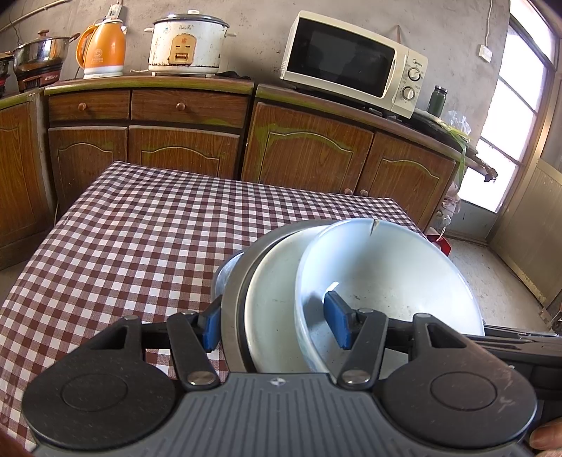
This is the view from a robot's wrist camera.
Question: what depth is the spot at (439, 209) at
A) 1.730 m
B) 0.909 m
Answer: B

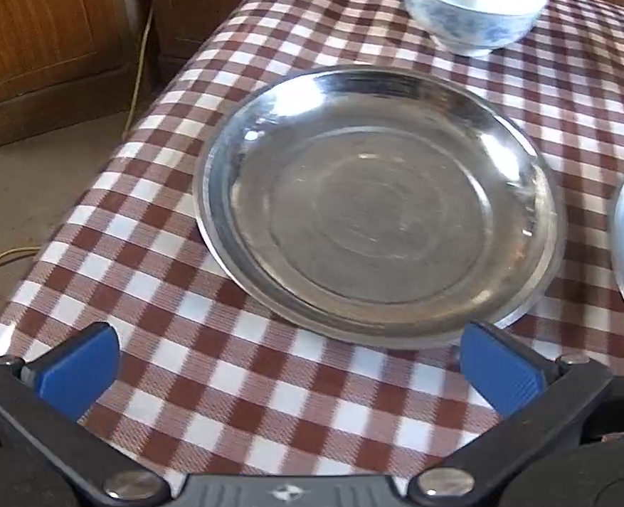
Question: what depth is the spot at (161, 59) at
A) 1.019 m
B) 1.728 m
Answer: A

